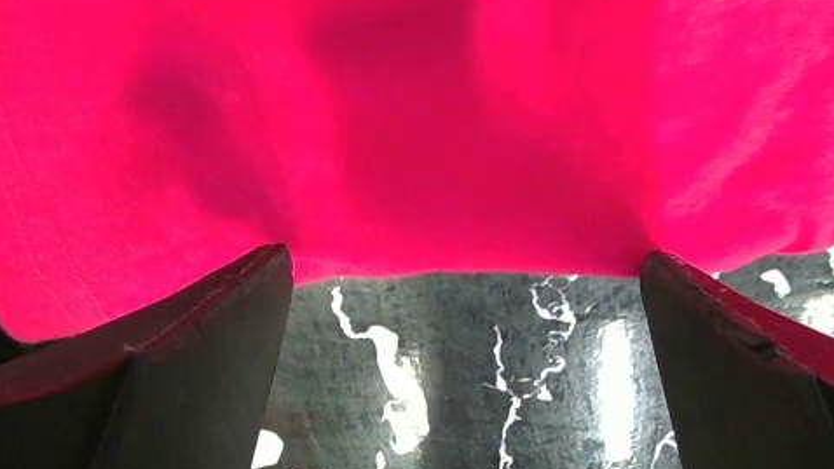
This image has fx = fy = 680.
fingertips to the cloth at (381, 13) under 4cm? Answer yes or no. No.
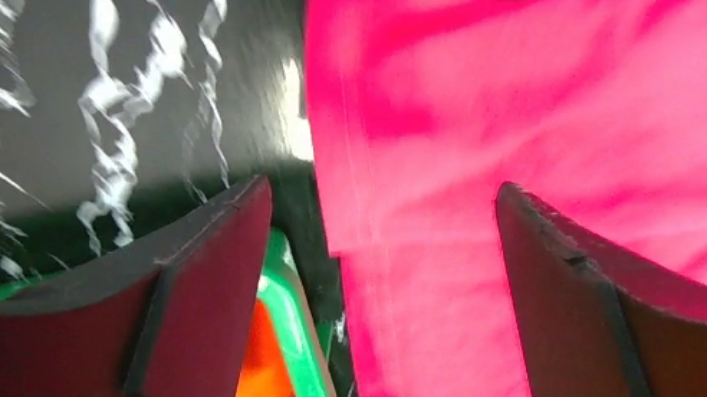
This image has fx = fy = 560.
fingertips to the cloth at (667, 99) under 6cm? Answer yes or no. No.
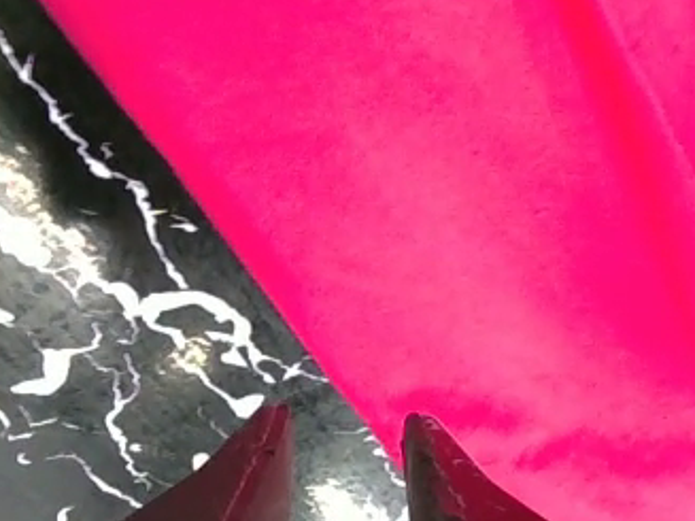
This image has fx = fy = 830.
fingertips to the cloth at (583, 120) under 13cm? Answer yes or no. Yes.
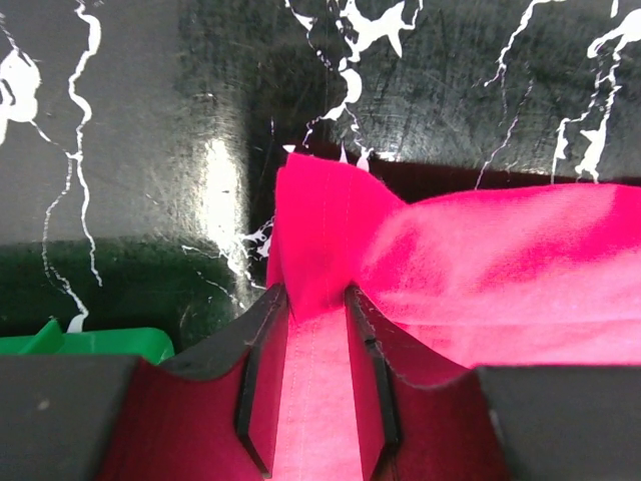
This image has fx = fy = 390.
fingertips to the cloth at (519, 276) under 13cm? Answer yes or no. Yes.
